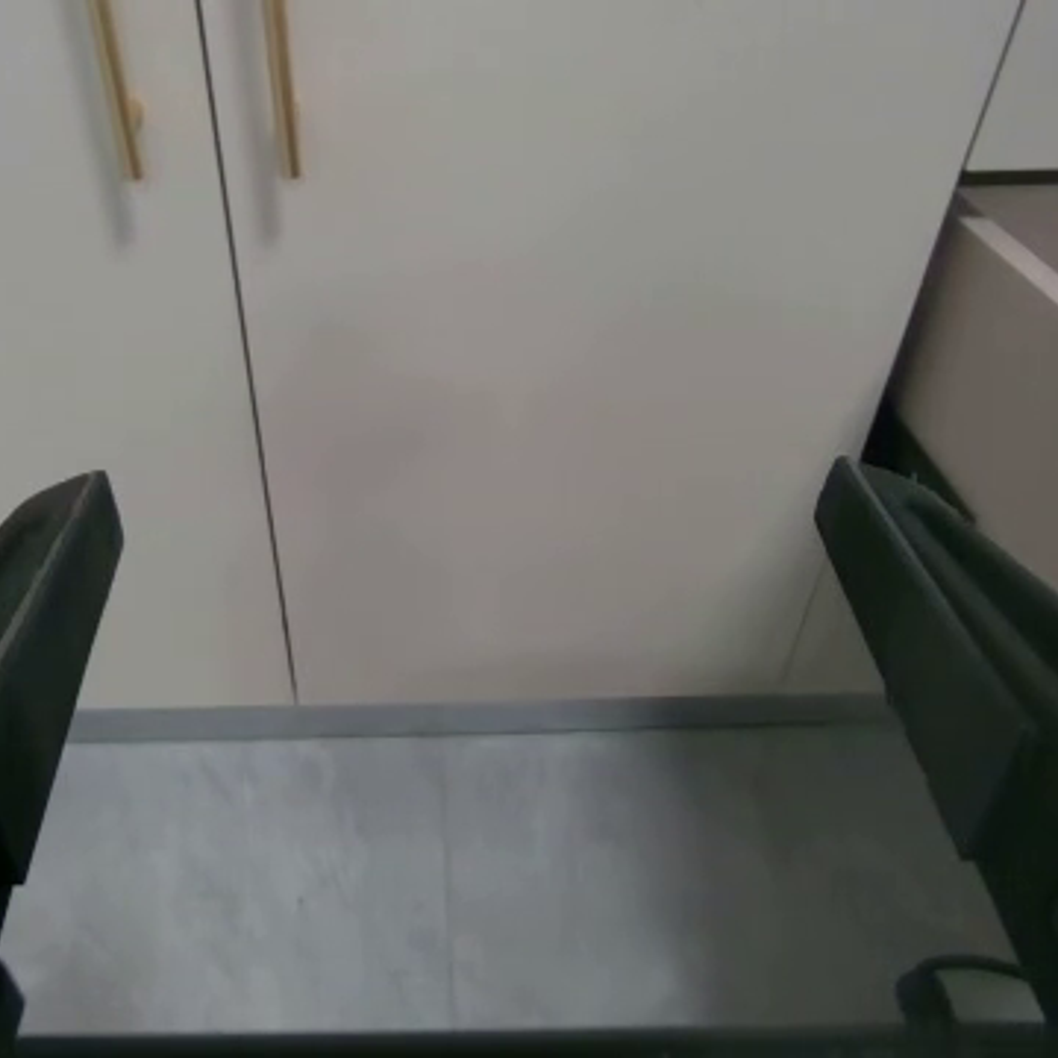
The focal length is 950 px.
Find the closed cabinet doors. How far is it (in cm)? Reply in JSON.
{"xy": [436, 354], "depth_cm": 58.6}
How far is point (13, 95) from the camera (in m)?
0.47
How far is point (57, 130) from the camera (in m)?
0.49
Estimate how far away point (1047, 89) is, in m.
0.49
